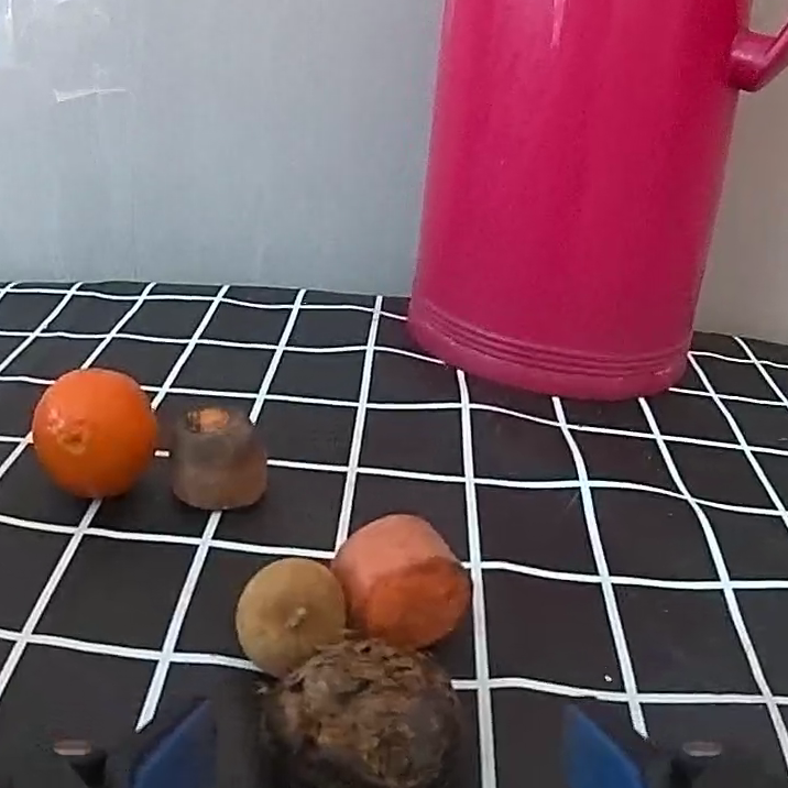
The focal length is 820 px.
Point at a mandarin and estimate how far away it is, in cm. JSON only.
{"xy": [90, 418], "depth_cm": 22.5}
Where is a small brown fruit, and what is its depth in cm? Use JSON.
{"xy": [292, 606], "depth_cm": 18.2}
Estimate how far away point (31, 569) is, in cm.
21.7
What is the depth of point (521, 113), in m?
0.288
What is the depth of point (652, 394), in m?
0.344
